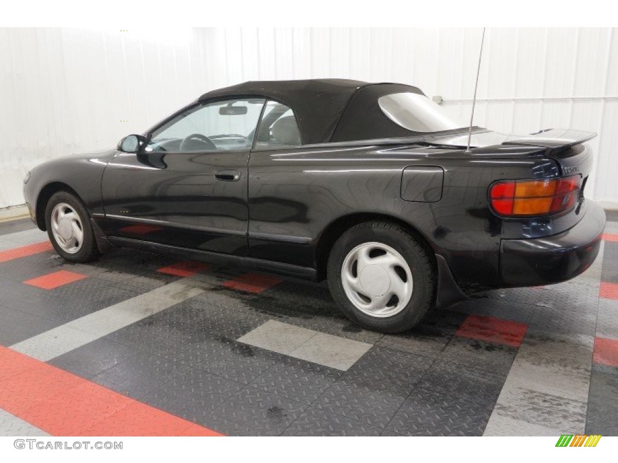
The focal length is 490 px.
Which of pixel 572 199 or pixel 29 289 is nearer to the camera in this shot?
pixel 572 199

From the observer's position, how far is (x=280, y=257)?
3020 mm

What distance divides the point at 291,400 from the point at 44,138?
6.84 meters

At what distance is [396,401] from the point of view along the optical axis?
2150mm

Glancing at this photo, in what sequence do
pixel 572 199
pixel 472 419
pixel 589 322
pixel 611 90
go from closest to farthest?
1. pixel 472 419
2. pixel 572 199
3. pixel 589 322
4. pixel 611 90

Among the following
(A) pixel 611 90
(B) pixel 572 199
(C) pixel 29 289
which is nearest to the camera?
(B) pixel 572 199

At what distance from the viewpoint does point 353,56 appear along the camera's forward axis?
8.04m

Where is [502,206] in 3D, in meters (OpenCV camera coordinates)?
(0.91, -0.12, 2.30)

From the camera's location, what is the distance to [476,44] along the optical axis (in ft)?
23.4

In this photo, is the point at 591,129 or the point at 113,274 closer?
the point at 113,274

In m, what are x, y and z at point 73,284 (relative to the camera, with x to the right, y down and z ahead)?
(-1.80, 0.40, 3.73)

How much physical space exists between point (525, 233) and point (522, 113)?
549cm

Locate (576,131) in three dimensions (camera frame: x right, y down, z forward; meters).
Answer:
(1.62, -0.61, 2.95)

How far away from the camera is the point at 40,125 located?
286 inches

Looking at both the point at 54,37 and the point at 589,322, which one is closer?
the point at 589,322

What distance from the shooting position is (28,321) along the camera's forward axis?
3.07 m

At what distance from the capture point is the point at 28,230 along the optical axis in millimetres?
5652

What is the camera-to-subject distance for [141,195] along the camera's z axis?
358cm

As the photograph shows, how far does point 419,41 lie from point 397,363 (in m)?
6.30

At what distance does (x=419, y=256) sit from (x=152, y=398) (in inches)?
57.9

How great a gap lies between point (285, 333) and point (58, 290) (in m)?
1.88

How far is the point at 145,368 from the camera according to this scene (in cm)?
247

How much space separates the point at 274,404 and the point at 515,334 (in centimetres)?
151
